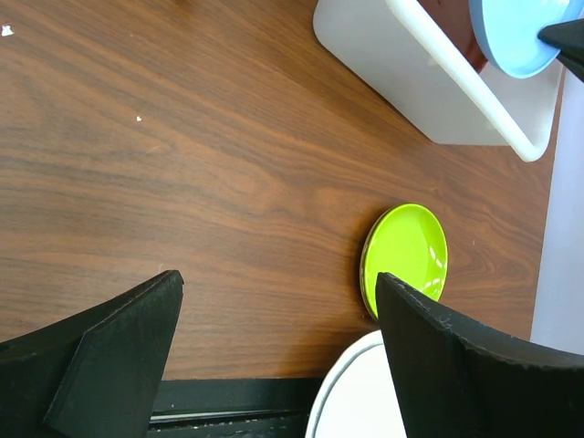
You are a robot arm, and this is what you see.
Pulling the green plate at 406,239 to centre it in the picture: is the leading edge its right or left side? left
If the green plate at 406,239 were knocked straight sideways toward the closer of the photo's left and right edges, which edge would it head for, right or left? right
